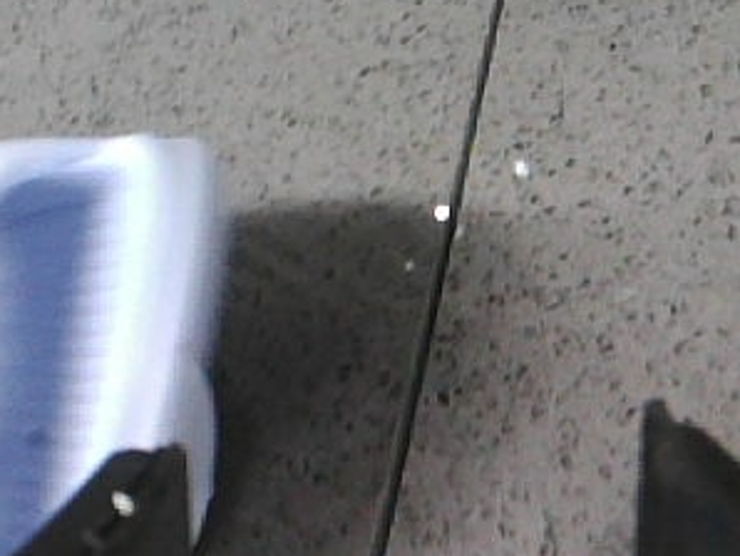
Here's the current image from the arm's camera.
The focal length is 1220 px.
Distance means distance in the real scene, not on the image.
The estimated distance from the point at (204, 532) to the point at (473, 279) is 8.2 centimetres.
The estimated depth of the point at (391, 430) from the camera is 26.6 centimetres.
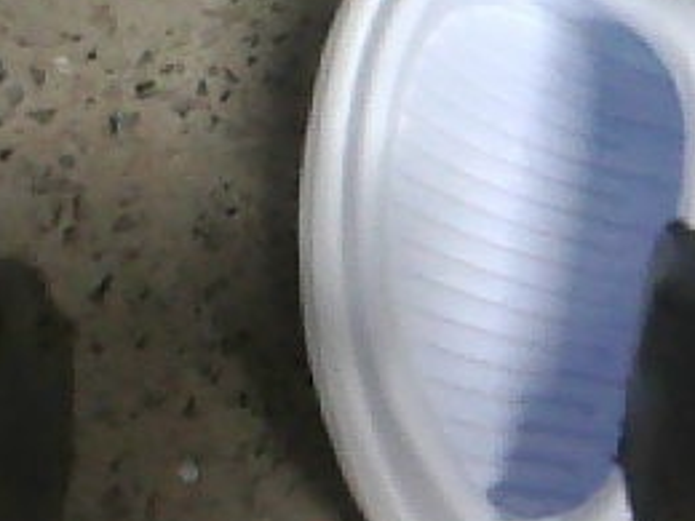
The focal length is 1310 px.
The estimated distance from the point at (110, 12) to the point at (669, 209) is 8.3 centimetres.
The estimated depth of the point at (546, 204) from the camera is 19.2 centimetres.
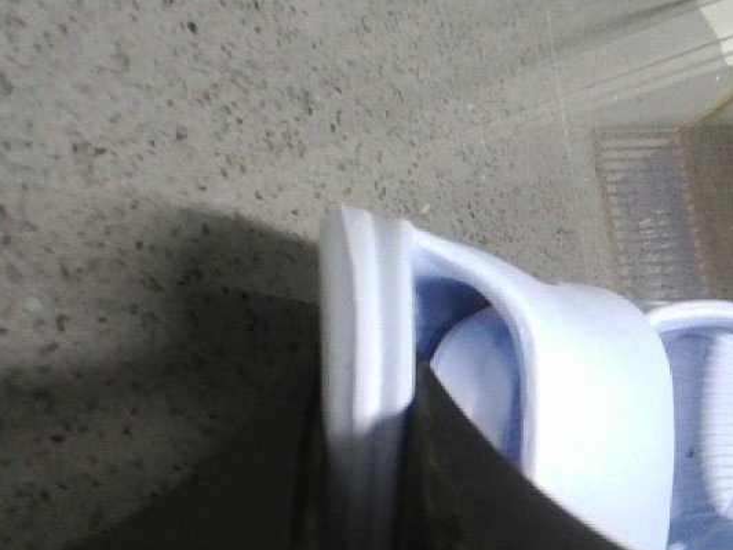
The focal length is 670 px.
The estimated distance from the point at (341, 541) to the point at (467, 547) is 4.2 centimetres.
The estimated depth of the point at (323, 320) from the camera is 11.3 centimetres.
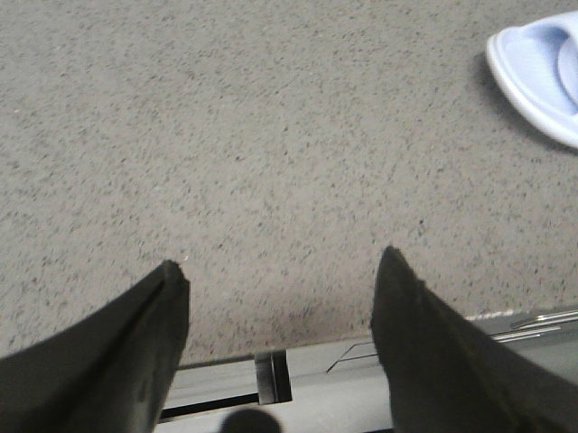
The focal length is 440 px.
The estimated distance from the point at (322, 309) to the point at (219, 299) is 6.2 centimetres.
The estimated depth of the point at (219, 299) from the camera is 26.3 centimetres.
